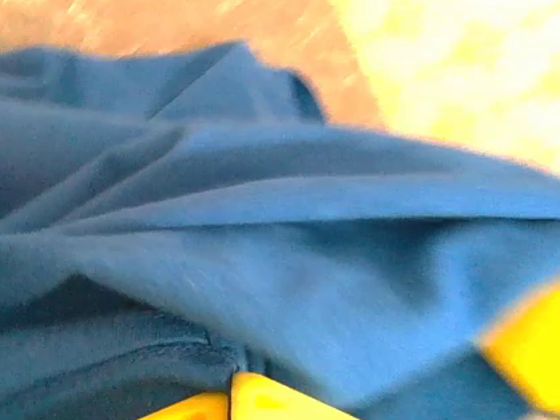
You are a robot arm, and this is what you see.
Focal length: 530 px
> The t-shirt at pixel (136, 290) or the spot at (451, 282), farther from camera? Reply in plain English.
The spot at (451, 282) is the more distant one.
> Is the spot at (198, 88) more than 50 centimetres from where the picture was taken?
No
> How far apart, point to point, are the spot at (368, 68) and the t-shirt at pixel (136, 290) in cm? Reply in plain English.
Somewhere around 62.6 centimetres.
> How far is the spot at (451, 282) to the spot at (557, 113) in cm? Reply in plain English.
It comes to 54.4 centimetres.
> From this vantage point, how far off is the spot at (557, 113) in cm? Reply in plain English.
I'd say 59.1 centimetres.
